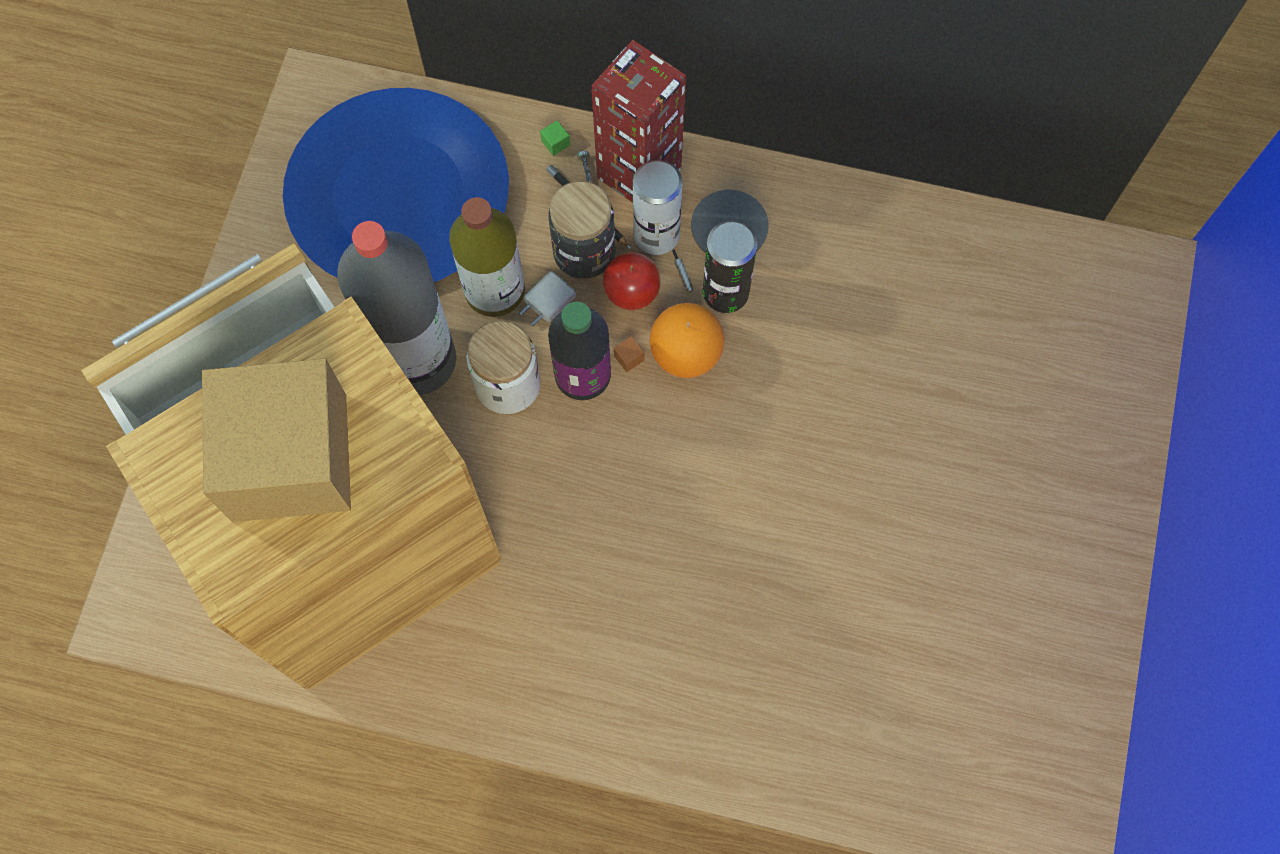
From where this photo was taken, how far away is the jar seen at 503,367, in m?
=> 1.5 m
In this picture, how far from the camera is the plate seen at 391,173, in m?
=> 1.7 m
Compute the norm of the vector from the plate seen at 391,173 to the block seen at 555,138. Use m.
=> 0.2 m
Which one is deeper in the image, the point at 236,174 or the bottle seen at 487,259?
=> the point at 236,174
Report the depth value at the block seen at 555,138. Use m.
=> 1.7 m
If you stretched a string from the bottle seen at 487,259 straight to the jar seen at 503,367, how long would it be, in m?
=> 0.1 m
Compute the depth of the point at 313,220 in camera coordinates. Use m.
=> 1.7 m
